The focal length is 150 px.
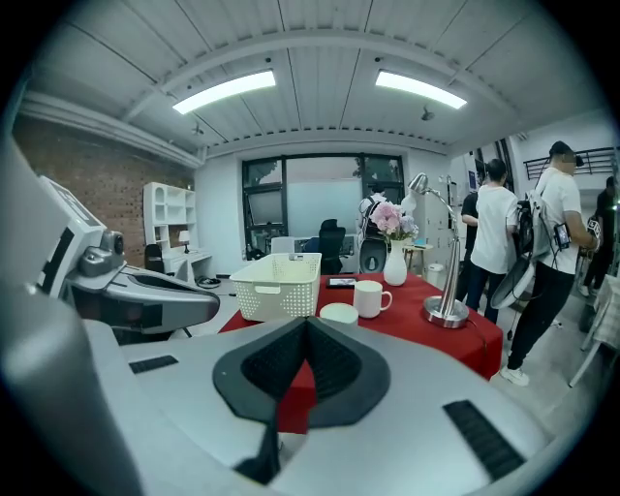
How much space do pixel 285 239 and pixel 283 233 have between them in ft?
1.410

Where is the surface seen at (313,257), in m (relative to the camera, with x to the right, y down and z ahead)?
(0.018, 0.052, 0.690)

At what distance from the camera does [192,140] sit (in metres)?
2.045

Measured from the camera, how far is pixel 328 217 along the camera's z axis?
3.011 metres

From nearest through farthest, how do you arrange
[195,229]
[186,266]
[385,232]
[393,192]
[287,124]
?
[385,232], [186,266], [287,124], [195,229], [393,192]

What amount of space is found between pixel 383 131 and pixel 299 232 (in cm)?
269.6

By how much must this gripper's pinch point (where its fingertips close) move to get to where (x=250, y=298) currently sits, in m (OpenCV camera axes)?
(-0.159, 0.095, 0.277)

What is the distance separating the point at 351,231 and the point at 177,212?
343.8 centimetres

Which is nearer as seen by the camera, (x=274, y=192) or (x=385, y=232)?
(x=385, y=232)

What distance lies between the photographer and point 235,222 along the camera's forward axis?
2.747m

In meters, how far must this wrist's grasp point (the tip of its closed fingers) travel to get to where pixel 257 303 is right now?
0.328

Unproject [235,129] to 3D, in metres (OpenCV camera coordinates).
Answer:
(-1.346, -2.136, 2.091)

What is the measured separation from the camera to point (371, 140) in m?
2.336

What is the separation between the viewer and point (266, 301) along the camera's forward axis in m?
0.377

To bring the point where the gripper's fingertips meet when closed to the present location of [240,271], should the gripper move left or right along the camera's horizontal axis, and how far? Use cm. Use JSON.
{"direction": "left", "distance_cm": 21.6}

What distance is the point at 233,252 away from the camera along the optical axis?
2.826 meters

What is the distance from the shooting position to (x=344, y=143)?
2435 mm

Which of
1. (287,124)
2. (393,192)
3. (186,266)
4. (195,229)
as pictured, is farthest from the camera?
(393,192)

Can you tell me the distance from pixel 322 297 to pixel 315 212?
262.4 centimetres

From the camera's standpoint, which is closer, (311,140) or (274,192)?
(311,140)

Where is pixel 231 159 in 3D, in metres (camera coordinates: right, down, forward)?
(-1.634, -1.809, 2.580)

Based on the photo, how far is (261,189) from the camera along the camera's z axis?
2.925 m

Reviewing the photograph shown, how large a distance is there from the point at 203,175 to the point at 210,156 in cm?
44.4

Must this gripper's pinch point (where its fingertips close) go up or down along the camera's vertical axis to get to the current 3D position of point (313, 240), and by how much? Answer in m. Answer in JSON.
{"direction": "up", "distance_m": 0.155}

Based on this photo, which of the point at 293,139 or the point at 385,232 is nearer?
the point at 385,232

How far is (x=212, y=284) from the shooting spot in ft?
8.054

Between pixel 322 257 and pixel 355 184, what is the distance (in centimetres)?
177.3
